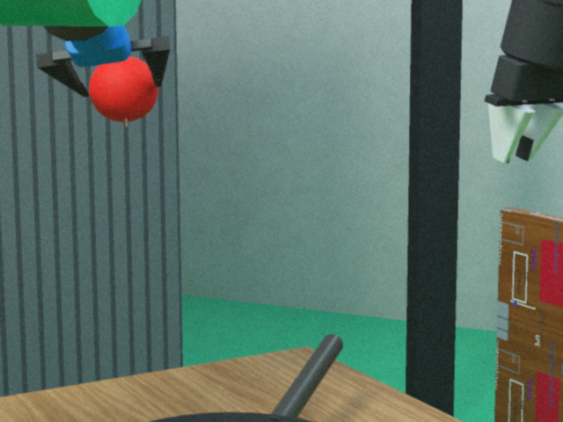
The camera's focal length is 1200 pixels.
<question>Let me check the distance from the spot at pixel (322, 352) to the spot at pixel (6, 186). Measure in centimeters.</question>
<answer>111.6</answer>
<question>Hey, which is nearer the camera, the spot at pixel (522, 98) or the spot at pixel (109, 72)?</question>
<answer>spot at pixel (522, 98)</answer>
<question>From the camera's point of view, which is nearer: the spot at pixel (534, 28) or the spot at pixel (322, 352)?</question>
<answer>spot at pixel (534, 28)</answer>
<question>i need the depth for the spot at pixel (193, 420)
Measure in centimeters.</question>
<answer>106.7</answer>
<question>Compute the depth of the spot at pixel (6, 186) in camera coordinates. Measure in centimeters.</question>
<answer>214.3</answer>
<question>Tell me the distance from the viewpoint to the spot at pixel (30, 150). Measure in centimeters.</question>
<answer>215.5</answer>
